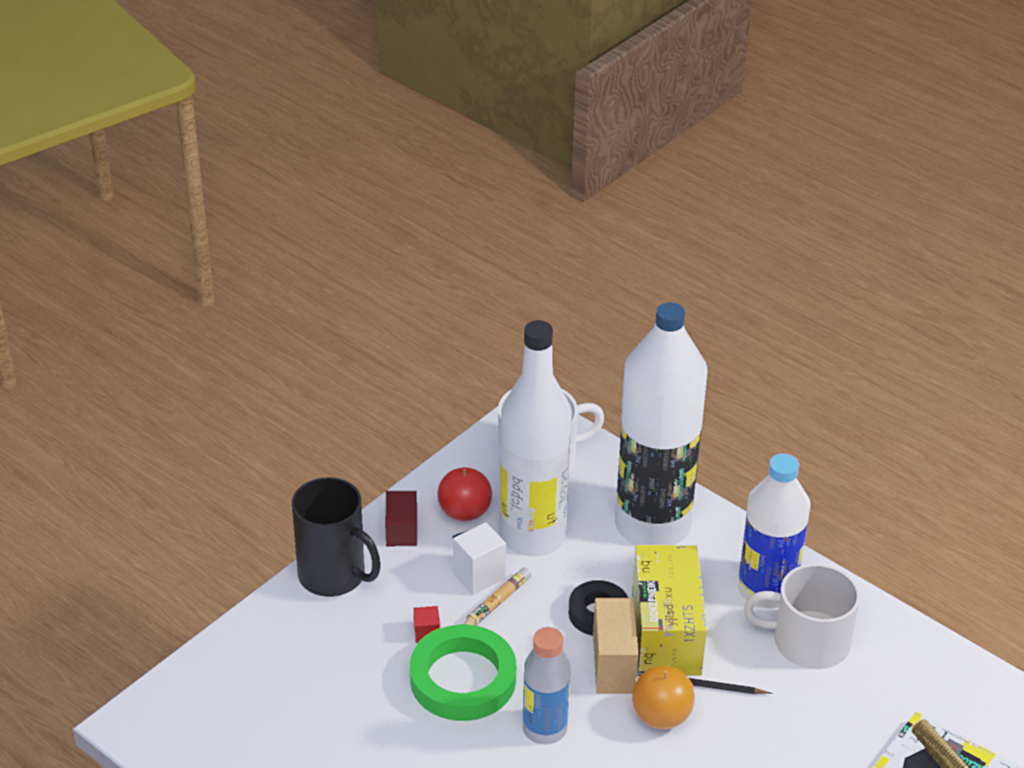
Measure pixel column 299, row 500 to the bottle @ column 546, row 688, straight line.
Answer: About 0.37m
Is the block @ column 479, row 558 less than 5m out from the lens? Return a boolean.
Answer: True
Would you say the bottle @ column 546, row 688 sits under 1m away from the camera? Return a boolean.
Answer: False
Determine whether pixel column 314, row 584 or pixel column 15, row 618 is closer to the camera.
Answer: Pixel column 314, row 584
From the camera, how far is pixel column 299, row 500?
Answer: About 2.20m
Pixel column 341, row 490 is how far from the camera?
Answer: About 2.21m
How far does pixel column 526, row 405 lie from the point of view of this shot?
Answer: About 2.14m
